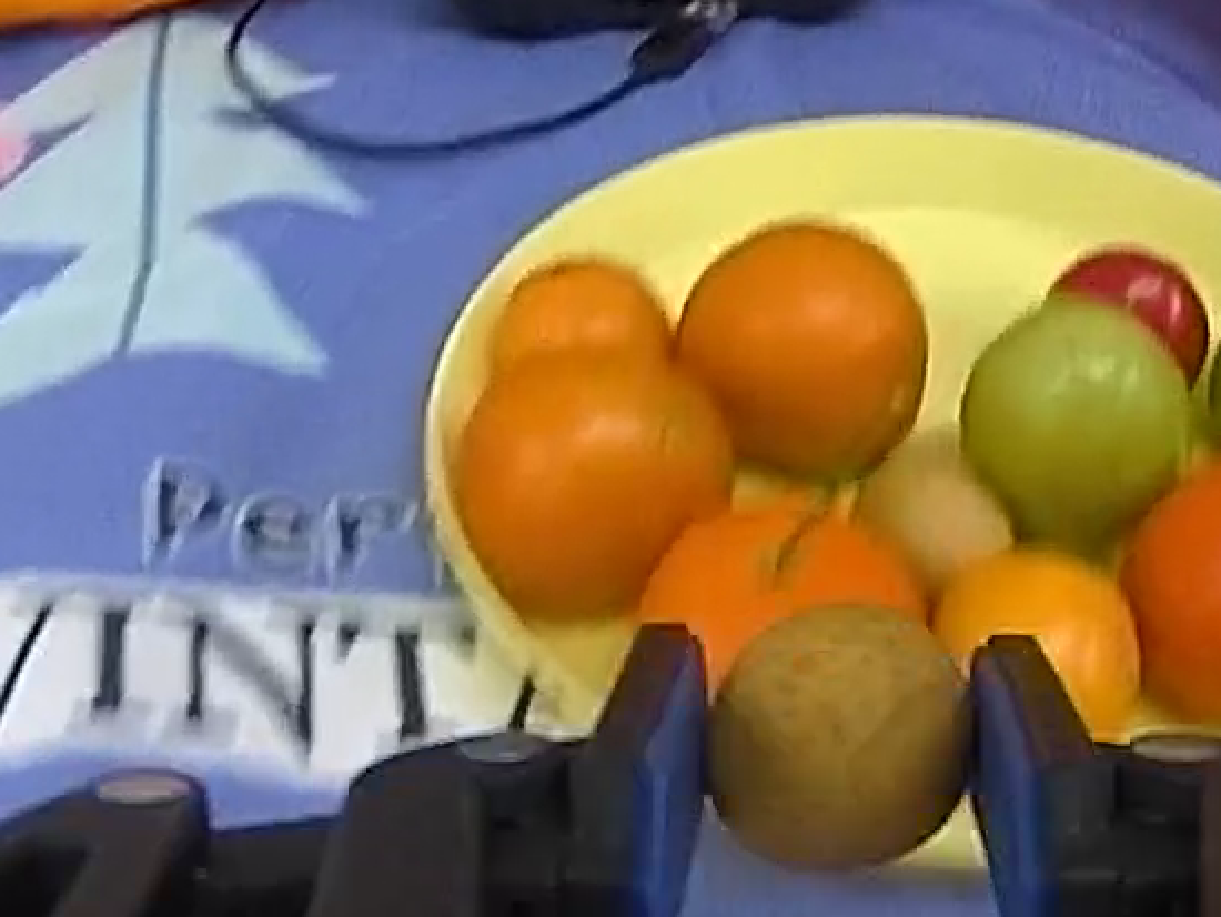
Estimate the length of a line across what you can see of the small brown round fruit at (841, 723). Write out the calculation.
Real size ≈ 2.3 cm
Endpoints: (841, 607), (841, 871)
Apparent size = 871 − 607 = 264 px
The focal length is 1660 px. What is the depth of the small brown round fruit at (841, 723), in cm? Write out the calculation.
Distance from the camera = focal length × real size ÷ apparent size = 1660 × 2.3 ÷ 264 = 14.5 cm
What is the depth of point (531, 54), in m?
0.415
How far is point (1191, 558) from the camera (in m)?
0.241
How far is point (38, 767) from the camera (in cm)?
21.0
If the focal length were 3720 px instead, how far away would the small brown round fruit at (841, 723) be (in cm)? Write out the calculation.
Distance from the camera = focal length × real size ÷ apparent size = 3720 × 2.3 ÷ 264 = 32.4 cm
